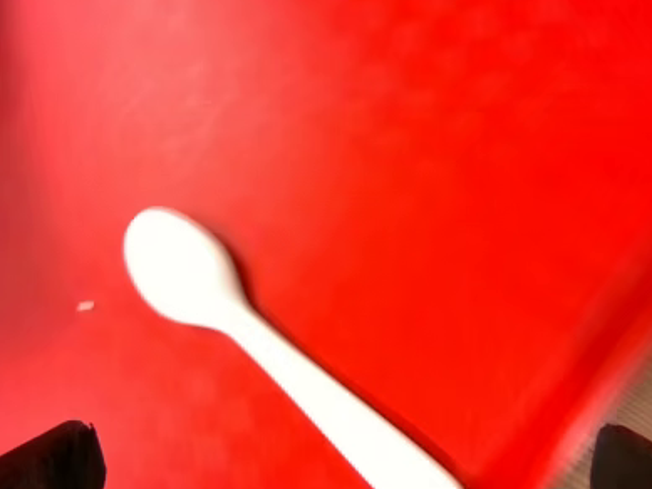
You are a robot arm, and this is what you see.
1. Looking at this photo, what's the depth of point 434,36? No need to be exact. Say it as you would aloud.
twenty centimetres
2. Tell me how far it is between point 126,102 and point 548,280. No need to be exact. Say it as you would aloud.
seventeen centimetres
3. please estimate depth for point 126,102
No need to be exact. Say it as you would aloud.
twenty-two centimetres
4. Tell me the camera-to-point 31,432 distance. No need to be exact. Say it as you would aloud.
twenty-two centimetres
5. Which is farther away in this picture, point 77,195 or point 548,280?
point 77,195
